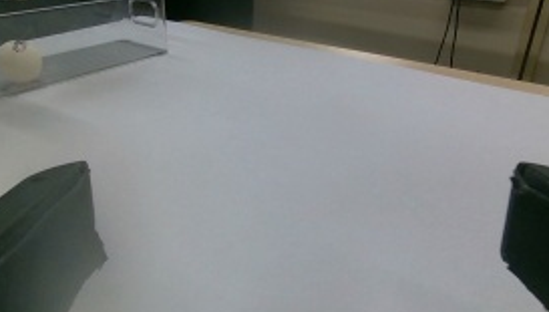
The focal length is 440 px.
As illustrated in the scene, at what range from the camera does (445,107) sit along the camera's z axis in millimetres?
377

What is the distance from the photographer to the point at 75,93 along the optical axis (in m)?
0.399

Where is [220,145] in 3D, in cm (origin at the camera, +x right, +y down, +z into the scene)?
(-3.9, -0.7, 31.3)

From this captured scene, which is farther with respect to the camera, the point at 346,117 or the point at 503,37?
the point at 503,37

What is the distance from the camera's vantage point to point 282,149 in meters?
0.308

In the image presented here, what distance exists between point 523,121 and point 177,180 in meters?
0.275

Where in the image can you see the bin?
(83, 15)

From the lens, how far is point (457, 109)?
1.229ft

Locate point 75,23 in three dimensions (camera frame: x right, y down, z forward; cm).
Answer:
(-19.4, -12.9, 41.5)

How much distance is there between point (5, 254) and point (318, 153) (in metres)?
0.254

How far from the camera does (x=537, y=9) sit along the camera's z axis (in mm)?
1336

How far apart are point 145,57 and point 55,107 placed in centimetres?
15.5

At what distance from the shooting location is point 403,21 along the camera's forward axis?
1.567 metres

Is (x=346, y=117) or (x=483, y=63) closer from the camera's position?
(x=346, y=117)

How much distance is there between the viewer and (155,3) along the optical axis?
48.3cm

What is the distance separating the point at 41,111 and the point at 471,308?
348 mm

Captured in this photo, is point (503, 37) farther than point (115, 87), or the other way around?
point (503, 37)

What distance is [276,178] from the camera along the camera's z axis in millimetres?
275
